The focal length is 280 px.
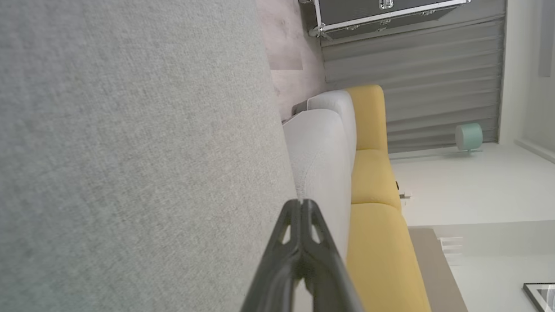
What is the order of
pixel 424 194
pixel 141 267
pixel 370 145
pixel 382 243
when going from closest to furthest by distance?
pixel 141 267, pixel 382 243, pixel 424 194, pixel 370 145

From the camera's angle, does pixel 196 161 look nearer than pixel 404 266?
Yes

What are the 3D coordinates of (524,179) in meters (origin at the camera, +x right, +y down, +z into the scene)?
(2.161, 0.192, 2.191)

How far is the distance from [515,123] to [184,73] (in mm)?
4114

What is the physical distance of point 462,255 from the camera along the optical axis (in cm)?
181.8

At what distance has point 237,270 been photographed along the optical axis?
0.201 meters

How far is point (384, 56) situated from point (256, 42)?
3.390 meters

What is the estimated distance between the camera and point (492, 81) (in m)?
3.073

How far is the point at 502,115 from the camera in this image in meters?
3.092

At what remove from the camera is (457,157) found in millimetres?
3000

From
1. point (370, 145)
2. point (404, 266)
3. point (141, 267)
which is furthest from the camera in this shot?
point (370, 145)

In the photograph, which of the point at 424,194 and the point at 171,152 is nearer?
the point at 171,152

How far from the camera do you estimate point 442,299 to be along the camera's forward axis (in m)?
1.224

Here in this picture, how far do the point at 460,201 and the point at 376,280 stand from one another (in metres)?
1.487

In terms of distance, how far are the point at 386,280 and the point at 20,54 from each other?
118.3 centimetres

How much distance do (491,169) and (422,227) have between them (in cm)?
132.2

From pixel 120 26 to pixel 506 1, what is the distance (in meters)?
3.960

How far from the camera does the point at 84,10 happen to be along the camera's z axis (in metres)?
0.123

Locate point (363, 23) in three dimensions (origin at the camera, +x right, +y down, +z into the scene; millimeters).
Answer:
(709, -1088, 2330)

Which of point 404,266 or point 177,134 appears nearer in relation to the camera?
point 177,134

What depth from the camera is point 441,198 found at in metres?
2.169

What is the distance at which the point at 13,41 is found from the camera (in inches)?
3.80

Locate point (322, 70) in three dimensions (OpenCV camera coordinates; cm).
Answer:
(51.5, -97.3, 324.0)
